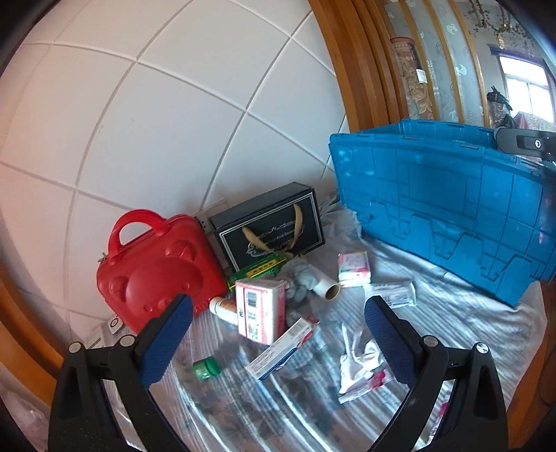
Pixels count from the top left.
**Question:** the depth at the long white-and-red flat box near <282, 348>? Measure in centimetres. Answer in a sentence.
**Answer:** Looking through the camera, the long white-and-red flat box near <282, 348> is about 31.3 cm away.

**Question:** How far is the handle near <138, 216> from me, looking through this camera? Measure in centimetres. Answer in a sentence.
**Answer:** The range from the camera to the handle near <138, 216> is 37.6 cm.

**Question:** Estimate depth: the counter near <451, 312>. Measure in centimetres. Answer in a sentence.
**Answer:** The counter near <451, 312> lies at roughly 29.4 cm from the camera.

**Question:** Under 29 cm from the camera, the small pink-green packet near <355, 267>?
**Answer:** no

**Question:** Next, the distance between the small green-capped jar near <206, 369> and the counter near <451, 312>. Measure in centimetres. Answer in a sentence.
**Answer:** The distance of the small green-capped jar near <206, 369> from the counter near <451, 312> is about 48.4 cm.

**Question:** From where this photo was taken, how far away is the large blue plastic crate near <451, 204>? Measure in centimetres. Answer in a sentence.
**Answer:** In camera coordinates, the large blue plastic crate near <451, 204> has a depth of 27.0 cm.

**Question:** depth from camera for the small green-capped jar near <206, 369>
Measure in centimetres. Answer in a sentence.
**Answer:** In camera coordinates, the small green-capped jar near <206, 369> has a depth of 32.2 cm.

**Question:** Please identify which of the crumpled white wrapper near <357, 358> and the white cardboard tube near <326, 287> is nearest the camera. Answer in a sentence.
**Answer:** For the crumpled white wrapper near <357, 358> versus the white cardboard tube near <326, 287>, closer to the camera is the crumpled white wrapper.

